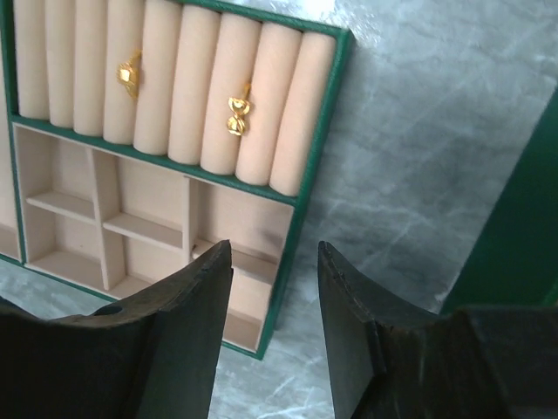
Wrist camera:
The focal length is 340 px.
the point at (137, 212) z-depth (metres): 0.191
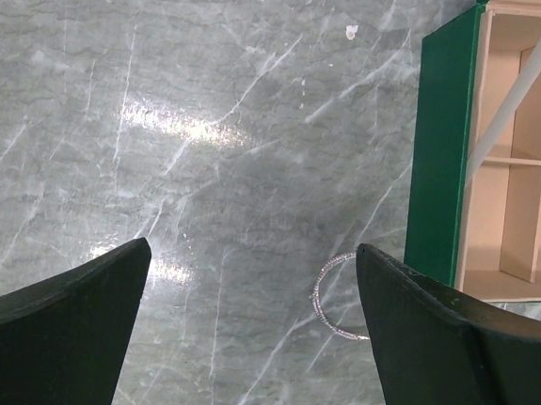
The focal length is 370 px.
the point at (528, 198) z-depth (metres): 0.254
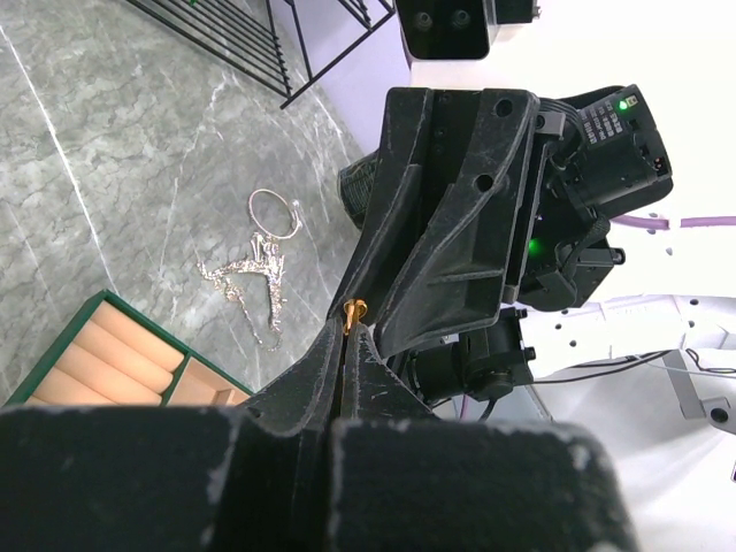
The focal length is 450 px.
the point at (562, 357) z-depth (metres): 0.452
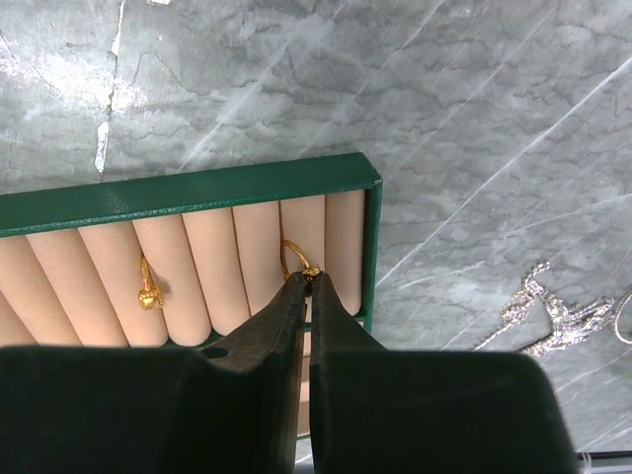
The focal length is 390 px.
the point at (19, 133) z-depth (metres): 0.120
